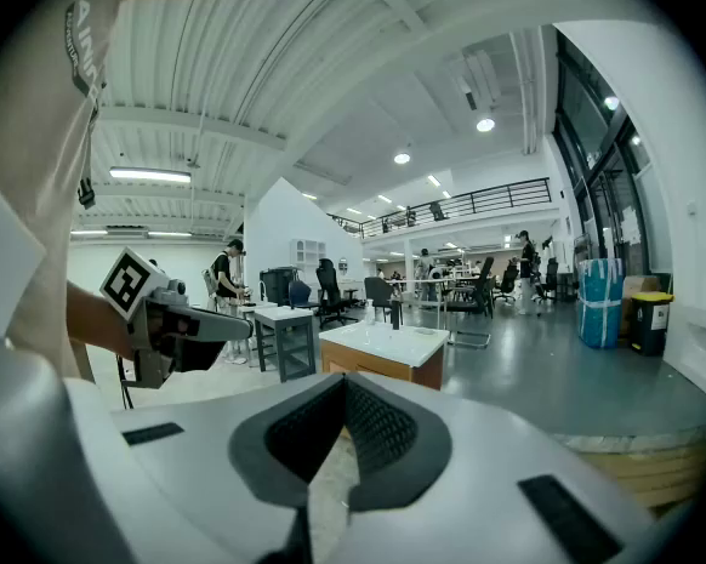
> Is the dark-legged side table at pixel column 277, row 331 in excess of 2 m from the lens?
no
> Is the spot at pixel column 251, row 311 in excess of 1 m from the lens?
yes
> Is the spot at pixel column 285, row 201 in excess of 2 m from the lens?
yes
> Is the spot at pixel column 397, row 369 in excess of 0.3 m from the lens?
yes
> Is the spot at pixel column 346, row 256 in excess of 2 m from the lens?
yes
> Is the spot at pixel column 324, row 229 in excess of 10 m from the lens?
no
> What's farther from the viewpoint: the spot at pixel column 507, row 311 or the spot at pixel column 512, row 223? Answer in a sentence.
Measured from the camera, the farther of the spot at pixel column 507, row 311 and the spot at pixel column 512, row 223 is the spot at pixel column 512, row 223.
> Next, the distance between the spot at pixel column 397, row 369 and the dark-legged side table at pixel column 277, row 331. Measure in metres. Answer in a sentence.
As the crow flies, the spot at pixel column 397, row 369 to the dark-legged side table at pixel column 277, row 331 is 1.20 m.
